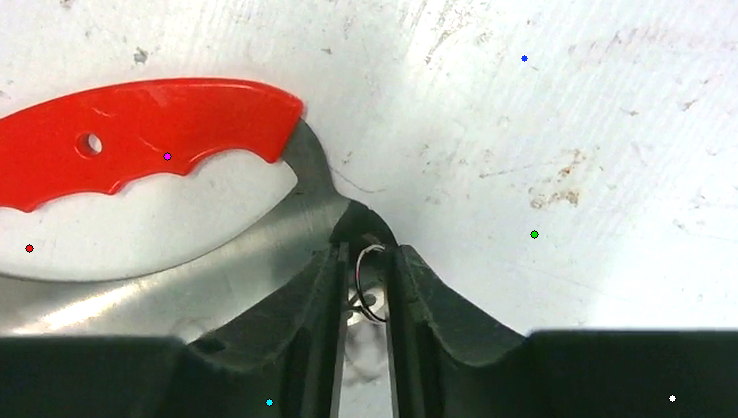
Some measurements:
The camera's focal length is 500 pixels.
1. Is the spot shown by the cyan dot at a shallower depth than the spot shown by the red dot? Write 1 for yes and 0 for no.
1
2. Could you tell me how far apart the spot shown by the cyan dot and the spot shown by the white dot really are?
approx. 4.5 centimeters
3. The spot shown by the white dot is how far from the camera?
approx. 3.2 centimeters
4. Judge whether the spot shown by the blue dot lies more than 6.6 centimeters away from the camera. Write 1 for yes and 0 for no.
1
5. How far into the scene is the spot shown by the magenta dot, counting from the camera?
approx. 14.2 centimeters
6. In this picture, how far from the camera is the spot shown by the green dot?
approx. 15.4 centimeters
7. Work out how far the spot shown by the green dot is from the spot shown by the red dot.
approx. 15.6 centimeters
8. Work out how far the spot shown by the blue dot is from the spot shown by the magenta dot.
approx. 10.6 centimeters
